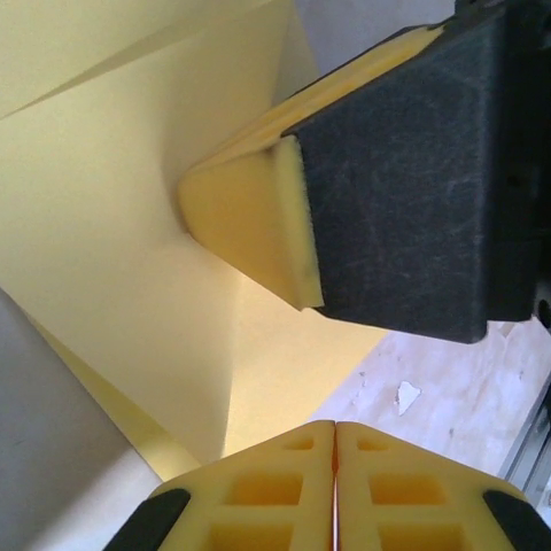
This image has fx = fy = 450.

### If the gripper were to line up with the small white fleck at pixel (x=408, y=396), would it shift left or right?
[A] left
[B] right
[B] right

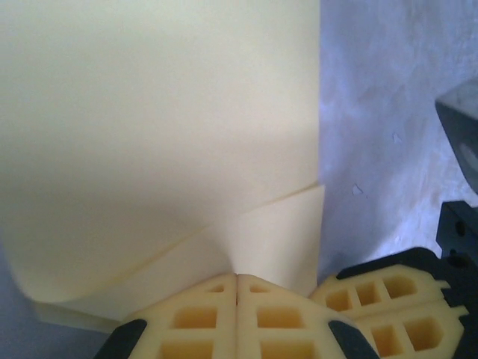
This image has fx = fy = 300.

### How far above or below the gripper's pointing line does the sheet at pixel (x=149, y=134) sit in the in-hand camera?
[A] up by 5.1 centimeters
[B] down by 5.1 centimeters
[A] up by 5.1 centimeters

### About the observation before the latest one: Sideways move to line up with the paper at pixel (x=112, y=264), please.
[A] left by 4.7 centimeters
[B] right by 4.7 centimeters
[A] left by 4.7 centimeters

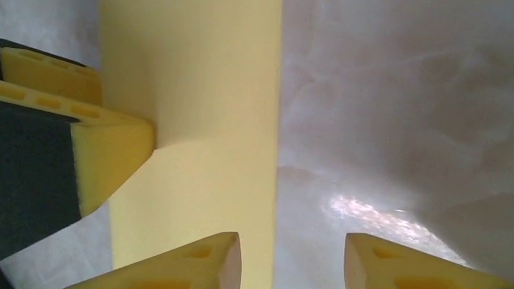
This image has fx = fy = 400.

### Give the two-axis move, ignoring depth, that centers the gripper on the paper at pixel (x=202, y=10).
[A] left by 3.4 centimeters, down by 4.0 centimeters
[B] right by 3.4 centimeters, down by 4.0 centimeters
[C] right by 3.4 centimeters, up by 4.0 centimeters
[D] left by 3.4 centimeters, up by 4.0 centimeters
[D] left by 3.4 centimeters, up by 4.0 centimeters

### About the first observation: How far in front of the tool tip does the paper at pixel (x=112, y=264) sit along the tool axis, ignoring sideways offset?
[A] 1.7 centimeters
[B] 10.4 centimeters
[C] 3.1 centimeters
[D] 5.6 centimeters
[A] 1.7 centimeters

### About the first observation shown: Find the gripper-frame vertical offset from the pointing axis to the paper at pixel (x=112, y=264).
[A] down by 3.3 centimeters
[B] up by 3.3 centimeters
[B] up by 3.3 centimeters

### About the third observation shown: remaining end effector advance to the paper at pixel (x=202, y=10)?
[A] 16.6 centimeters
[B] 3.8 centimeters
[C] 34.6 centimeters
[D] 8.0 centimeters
[D] 8.0 centimeters

